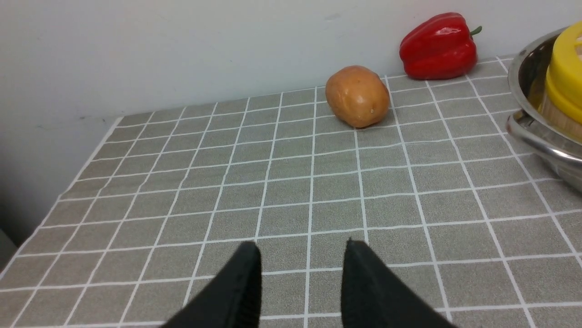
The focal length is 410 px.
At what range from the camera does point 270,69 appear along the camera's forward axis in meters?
0.489

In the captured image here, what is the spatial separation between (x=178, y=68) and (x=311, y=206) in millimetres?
262

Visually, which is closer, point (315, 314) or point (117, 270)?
point (315, 314)

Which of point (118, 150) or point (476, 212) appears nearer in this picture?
point (476, 212)

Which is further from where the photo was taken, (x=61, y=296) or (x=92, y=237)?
(x=92, y=237)

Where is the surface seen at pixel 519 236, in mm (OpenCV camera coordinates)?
(150, 44, 273)

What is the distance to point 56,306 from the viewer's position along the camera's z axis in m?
0.291

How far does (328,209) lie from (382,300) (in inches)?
9.48

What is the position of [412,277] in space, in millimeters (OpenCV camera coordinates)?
(76, 69, 262)

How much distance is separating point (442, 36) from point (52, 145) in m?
0.499

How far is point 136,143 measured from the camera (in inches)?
18.00

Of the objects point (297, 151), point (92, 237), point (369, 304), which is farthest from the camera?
point (297, 151)

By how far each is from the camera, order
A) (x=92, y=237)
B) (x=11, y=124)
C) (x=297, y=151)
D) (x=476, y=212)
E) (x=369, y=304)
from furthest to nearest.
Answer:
(x=11, y=124)
(x=297, y=151)
(x=92, y=237)
(x=476, y=212)
(x=369, y=304)

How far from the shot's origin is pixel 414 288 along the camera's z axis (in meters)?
0.255

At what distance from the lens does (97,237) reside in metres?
0.344

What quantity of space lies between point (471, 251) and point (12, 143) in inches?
22.23

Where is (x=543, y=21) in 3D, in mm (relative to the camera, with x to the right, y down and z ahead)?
(275, -162, 452)

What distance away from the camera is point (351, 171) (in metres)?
0.356

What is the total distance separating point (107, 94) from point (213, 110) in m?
0.132

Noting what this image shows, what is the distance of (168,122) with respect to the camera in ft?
1.589

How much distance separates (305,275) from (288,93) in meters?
0.271

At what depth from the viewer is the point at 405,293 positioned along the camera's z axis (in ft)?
0.284

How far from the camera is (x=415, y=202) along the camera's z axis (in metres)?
0.313
